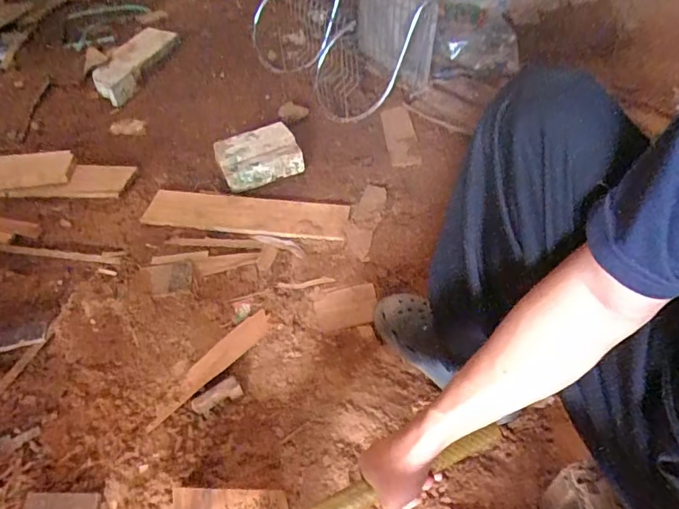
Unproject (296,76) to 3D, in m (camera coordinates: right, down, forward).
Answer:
(-0.134, -0.549, 1.458)

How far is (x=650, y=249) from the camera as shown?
0.317 metres

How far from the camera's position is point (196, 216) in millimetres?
953

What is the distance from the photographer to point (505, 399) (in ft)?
1.377

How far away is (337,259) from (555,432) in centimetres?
45.4

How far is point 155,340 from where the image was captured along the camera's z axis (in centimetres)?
78.4

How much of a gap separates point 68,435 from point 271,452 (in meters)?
0.289

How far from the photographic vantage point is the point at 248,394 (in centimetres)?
70.1

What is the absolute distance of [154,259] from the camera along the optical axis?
88.9 cm

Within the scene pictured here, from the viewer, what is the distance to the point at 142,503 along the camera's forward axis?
22.69 inches

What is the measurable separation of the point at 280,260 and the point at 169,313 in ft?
0.702

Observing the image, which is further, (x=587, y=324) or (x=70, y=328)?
(x=70, y=328)

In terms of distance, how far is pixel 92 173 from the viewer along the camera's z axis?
1031 millimetres

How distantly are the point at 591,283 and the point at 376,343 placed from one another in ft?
1.471

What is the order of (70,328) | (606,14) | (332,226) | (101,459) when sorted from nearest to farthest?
(101,459) → (70,328) → (332,226) → (606,14)

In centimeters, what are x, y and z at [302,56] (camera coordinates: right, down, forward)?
(-11.3, -61.2, 145.7)

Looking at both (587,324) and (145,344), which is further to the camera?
(145,344)

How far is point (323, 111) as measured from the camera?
123.3 cm

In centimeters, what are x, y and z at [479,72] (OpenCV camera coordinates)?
(42.5, -55.4, 143.6)

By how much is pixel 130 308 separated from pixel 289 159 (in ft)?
1.445

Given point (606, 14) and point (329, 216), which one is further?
point (606, 14)

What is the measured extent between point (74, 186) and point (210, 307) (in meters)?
0.455

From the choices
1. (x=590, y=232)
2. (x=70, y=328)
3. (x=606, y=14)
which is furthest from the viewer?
(x=606, y=14)
